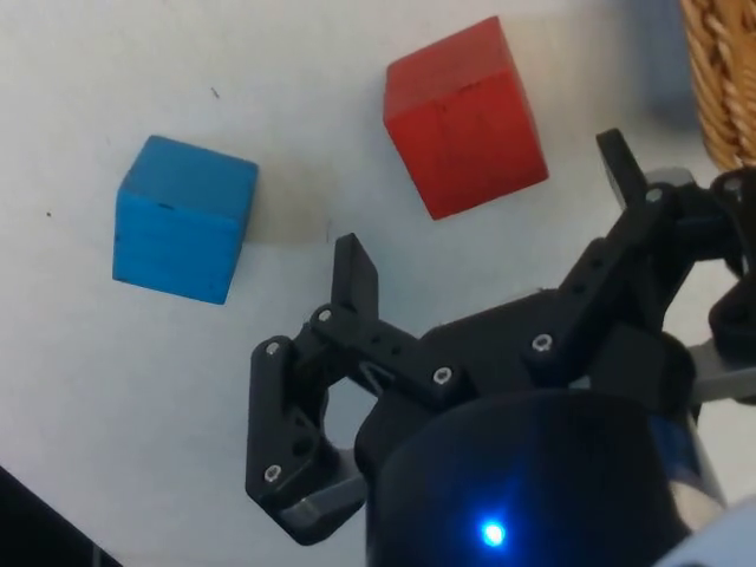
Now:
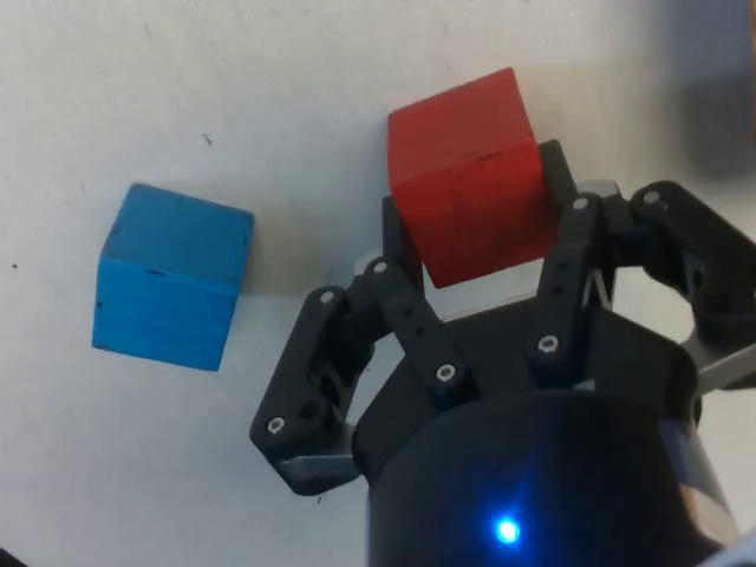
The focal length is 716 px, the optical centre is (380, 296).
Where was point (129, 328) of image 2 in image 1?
[144, 261]
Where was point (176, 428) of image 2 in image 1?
[193, 375]
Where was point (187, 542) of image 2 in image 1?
[204, 493]
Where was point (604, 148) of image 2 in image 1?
[573, 98]
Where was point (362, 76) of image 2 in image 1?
[350, 31]
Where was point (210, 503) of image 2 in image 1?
[225, 453]
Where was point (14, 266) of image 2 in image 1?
[48, 214]
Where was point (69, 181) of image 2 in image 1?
[94, 133]
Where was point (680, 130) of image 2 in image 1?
[643, 81]
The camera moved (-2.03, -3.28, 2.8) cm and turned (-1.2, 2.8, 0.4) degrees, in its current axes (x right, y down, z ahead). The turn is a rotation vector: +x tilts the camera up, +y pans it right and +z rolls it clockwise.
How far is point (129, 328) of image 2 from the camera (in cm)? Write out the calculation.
Same point in image 1: (144, 261)
Lens distortion: small
Without the rotation = (144, 261) rotated by (1.2, -2.8, -0.4) degrees = (104, 247)
Disparity in y = 247 - 328 = -81 px
Pixels from centre = 247 - 296 = -49 px
Depth = (focal length * move down - pixels from centre * move ahead) / disparity = (716 * (-3.28) - (-49) * 2.8) / (-81) = (-2348.48 - (-137.2)) / (-81) = -2211.28 / (-81) = 27.3 cm
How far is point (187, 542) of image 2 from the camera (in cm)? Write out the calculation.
Same point in image 1: (204, 493)
Lens distortion: small
Without the rotation = (204, 493) rotated by (1.2, -2.8, -0.4) degrees = (169, 481)
Disparity in y = 481 - 542 = -61 px
Pixels from centre = 481 - 296 = 185 px
Depth = (focal length * move down - pixels from centre * move ahead) / disparity = (716 * (-3.28) - 185 * 2.8) / (-61) = (-2348.48 - 518) / (-61) = -2866.48 / (-61) = 47.0 cm
